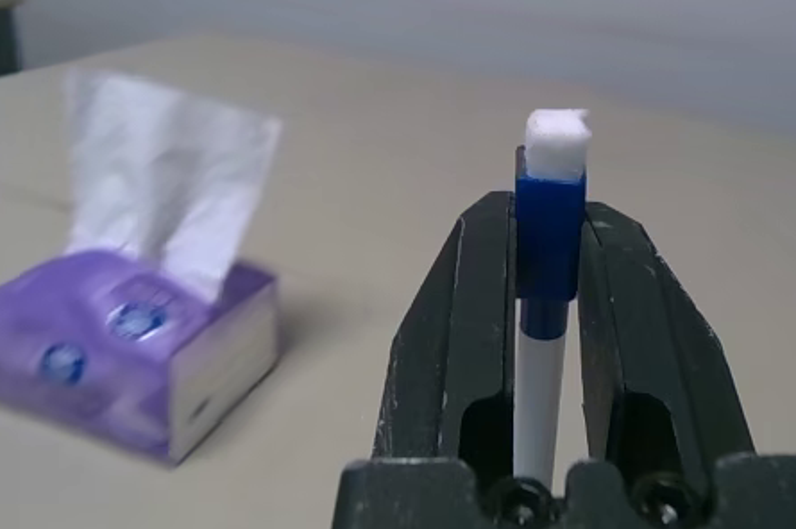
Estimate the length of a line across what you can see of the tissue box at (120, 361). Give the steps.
Real size ≈ 8.9 cm
Edge pixels: (113, 440), (130, 259)
Apparent size = √((130 - 113)² + (440 - 259)²) = 182 px
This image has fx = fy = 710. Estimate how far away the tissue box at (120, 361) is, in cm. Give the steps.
Distance = focal length × real size / apparent size = 710 × 8.9 / 182 = 34.7 cm
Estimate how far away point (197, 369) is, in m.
0.349
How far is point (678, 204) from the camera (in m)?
0.724
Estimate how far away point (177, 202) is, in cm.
37.2
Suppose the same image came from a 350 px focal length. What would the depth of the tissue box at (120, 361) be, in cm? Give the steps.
Distance = focal length × real size / apparent size = 350 × 8.9 / 182 = 17.1 cm
